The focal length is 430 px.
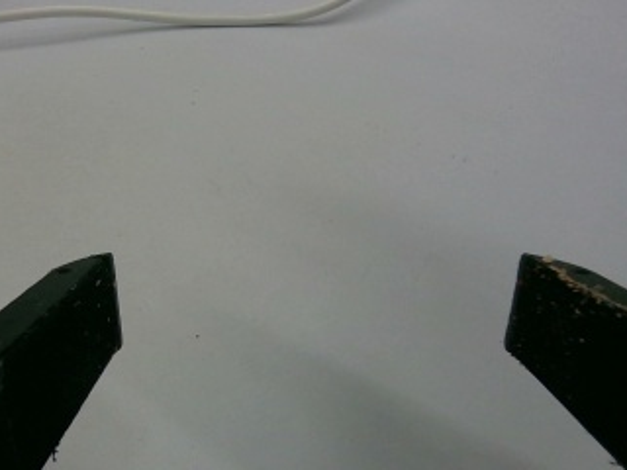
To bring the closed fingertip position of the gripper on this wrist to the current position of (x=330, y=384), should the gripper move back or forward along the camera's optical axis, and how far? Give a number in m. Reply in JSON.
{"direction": "forward", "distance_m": 0.025}

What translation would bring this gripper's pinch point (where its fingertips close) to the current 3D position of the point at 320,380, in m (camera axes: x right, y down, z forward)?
(0.004, 0.041, 0.026)

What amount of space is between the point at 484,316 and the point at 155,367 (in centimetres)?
11.5

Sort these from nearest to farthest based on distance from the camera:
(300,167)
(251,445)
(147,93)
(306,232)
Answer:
(251,445)
(306,232)
(300,167)
(147,93)

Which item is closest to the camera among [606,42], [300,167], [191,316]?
[191,316]

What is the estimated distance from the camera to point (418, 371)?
14.2cm

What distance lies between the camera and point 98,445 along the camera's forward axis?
0.12m

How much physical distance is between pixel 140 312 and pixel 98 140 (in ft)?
0.36

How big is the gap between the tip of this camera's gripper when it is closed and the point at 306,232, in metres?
0.07

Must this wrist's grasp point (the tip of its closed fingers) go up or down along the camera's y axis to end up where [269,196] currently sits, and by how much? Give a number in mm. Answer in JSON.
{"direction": "up", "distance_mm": 24}

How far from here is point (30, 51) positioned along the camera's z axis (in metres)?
0.27

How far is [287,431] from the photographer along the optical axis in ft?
0.42

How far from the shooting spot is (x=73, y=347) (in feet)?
0.23

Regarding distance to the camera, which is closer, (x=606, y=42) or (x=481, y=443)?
(x=481, y=443)

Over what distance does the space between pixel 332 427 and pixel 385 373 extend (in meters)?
0.03

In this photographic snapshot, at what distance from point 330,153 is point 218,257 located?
0.257 ft

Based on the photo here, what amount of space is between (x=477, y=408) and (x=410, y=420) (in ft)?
0.07

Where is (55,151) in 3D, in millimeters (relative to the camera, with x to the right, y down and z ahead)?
(-133, -43, 207)

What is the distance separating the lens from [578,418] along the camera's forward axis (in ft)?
0.27

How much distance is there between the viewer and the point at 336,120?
0.23 meters

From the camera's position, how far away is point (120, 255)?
0.17 meters

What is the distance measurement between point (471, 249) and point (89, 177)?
6.87 inches

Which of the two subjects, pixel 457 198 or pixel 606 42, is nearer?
pixel 457 198

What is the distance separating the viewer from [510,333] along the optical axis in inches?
3.80

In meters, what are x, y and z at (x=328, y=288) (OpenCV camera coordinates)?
(0.005, 0.020, 0.161)

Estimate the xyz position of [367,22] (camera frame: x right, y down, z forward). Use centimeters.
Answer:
(3.6, -14.5, 29.3)
